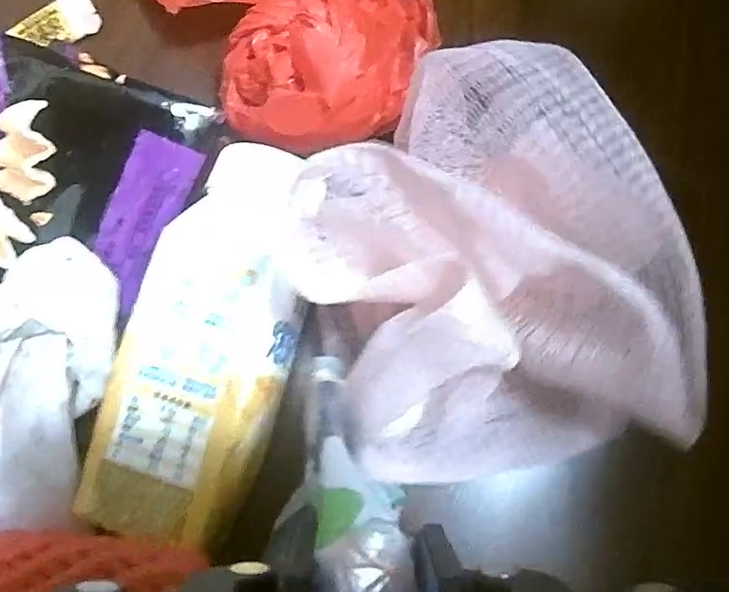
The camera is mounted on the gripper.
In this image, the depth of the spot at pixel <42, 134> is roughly 22.3 cm.
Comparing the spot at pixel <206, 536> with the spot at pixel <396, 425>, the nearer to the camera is the spot at pixel <396, 425>.
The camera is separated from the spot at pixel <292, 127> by 22.8 cm.
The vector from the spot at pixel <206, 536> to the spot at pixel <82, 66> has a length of 16.2 cm.
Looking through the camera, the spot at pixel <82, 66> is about 22.5 cm away.
